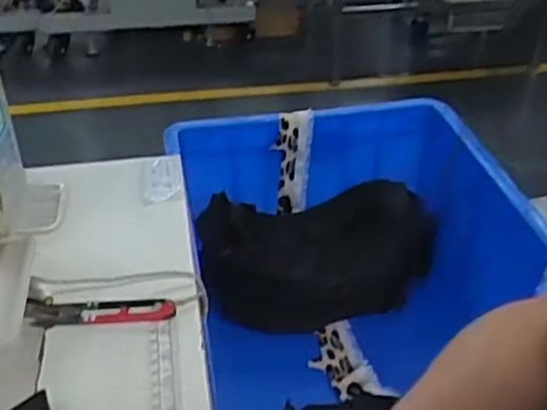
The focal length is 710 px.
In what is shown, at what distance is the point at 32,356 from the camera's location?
0.503 metres

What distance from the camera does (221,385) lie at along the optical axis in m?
0.759

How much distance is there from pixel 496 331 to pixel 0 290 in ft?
1.130

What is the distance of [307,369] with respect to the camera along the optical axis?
81.6 centimetres

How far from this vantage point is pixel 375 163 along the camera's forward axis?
997mm

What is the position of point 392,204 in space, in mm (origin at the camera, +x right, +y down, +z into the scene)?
(152, -1, 908)

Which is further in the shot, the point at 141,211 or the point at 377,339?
the point at 377,339

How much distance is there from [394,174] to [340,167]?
83 millimetres

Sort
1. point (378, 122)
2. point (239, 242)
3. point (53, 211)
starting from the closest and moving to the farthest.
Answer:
1. point (53, 211)
2. point (239, 242)
3. point (378, 122)

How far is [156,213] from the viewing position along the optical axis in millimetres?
658

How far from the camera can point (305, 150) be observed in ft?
3.117

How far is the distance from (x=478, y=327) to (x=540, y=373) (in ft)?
0.149

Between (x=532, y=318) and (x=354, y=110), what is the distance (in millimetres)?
543

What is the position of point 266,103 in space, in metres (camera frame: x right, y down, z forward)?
(-0.030, -0.422, 2.948)

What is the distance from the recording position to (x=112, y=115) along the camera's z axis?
281.2cm

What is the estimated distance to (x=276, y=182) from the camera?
959 mm

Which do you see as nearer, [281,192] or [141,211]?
[141,211]

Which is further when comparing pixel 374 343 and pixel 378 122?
pixel 378 122

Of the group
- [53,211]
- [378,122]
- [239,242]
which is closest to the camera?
[53,211]

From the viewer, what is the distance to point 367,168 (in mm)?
1003

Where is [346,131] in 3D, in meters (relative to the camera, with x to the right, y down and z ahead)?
(0.098, -0.099, 0.959)

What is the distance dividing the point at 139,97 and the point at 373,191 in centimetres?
193.9

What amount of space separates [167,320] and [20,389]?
0.364 feet
